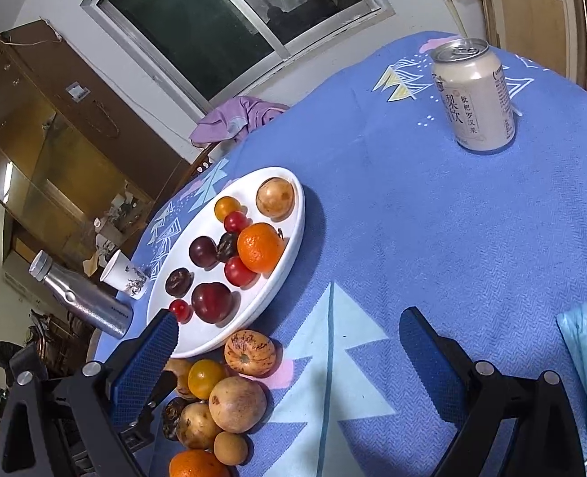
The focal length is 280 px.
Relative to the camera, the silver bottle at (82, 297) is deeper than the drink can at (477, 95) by 0.215 m.
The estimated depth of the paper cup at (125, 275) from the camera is 0.439 m.
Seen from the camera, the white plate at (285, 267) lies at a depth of 0.227 m.
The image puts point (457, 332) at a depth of 0.139 m.
